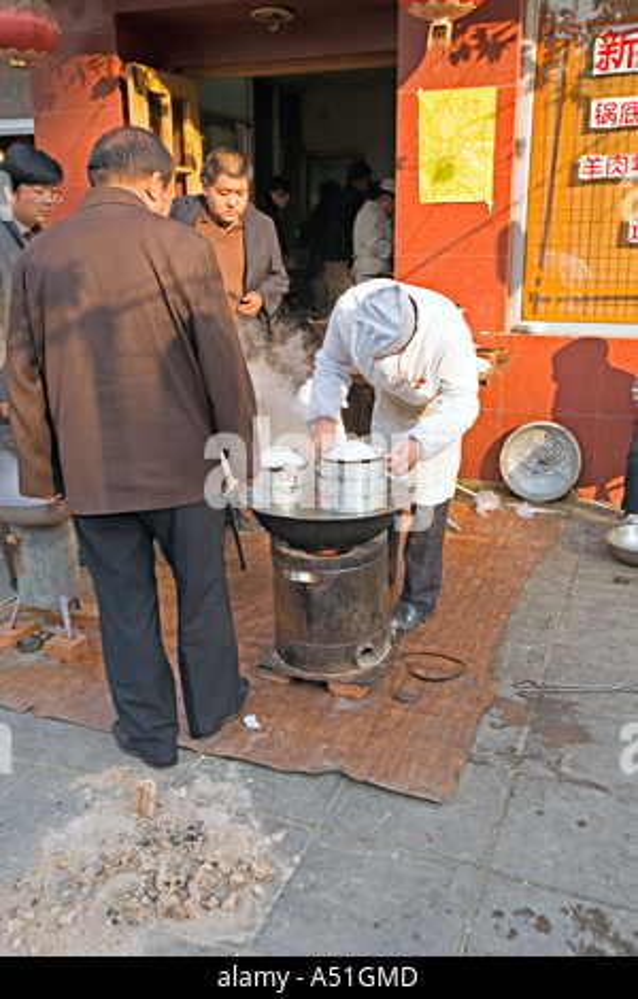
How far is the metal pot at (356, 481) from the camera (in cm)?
352.5
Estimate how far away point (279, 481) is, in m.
3.629
